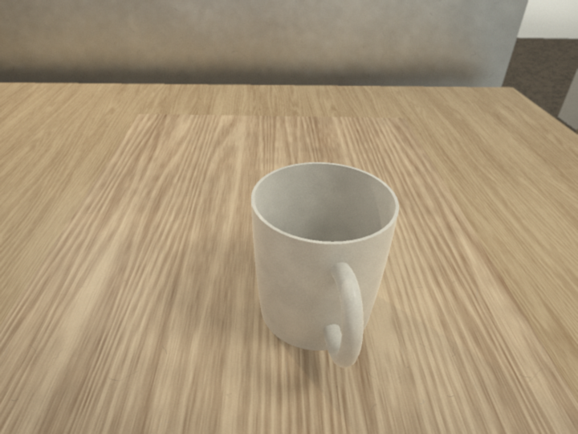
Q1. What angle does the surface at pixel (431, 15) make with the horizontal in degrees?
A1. 90°

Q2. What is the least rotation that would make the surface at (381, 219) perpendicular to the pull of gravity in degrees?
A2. 88°

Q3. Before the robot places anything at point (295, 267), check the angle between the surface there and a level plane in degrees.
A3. 88°

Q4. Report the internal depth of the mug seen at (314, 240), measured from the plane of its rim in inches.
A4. 3.3 inches

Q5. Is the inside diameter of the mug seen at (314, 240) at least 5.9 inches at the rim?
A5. No

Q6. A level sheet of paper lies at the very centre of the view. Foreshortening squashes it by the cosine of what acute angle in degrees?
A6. 54°

